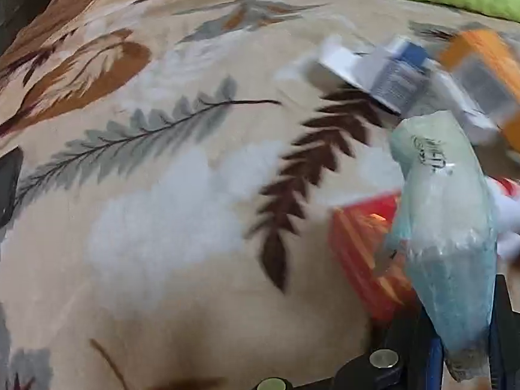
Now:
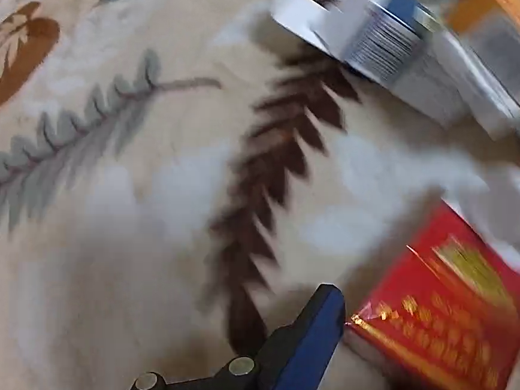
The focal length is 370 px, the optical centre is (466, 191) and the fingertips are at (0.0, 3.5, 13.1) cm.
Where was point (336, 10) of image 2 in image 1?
[366, 58]
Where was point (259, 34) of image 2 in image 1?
[311, 75]
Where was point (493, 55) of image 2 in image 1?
[471, 85]
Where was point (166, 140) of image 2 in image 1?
[238, 136]
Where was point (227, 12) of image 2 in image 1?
[288, 57]
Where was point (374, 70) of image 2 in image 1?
[392, 102]
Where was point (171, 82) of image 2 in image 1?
[244, 100]
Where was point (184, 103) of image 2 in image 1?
[254, 114]
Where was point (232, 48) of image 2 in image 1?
[291, 83]
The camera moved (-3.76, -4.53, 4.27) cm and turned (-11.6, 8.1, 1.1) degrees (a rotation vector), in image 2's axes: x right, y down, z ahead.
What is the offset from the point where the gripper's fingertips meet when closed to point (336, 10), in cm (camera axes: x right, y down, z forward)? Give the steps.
Match in image 1: (366, 58)
Lens distortion: too large to triangulate
Depth ≈ 15.3 cm
Right of the camera ≈ -6.2 cm
Down from the camera ≈ -8.6 cm
Offset = (right, down, depth) - fingertips = (-6.2, -8.6, 15.3) - (0.0, 3.5, 13.1) = (-6.2, -12.1, 2.2) cm
Would the fingertips close on that exact spot? no
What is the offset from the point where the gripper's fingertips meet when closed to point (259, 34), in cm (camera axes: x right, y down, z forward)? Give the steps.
Match in image 1: (311, 75)
Lens distortion: too large to triangulate
Depth ≈ 16.0 cm
Right of the camera ≈ -11.0 cm
Down from the camera ≈ -8.3 cm
Offset = (right, down, depth) - fingertips = (-11.0, -8.3, 16.0) - (0.0, 3.5, 13.1) = (-11.0, -11.8, 2.9) cm
Would the fingertips close on that exact spot? no
